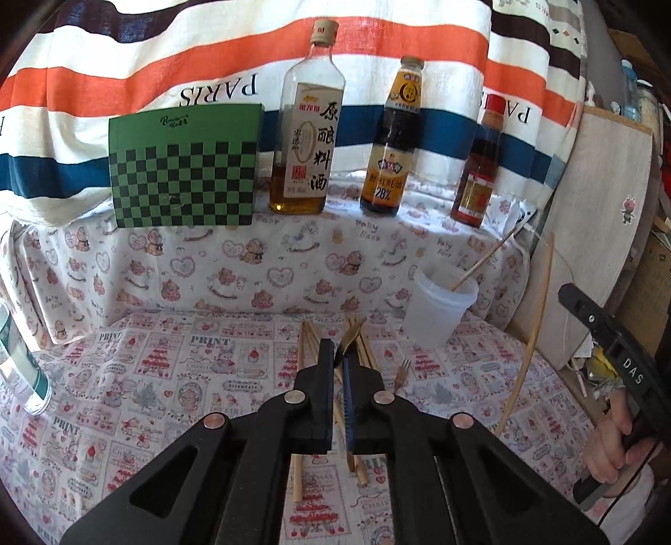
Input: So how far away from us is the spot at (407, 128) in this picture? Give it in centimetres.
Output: 29.0cm.
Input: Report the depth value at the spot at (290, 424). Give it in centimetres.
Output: 7.0cm.
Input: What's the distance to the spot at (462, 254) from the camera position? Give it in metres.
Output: 0.384m.
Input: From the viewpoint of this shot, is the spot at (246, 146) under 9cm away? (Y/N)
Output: N.
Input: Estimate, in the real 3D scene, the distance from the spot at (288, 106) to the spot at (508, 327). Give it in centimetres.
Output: 58.1cm.
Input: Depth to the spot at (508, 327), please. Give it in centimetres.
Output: 47.2cm.
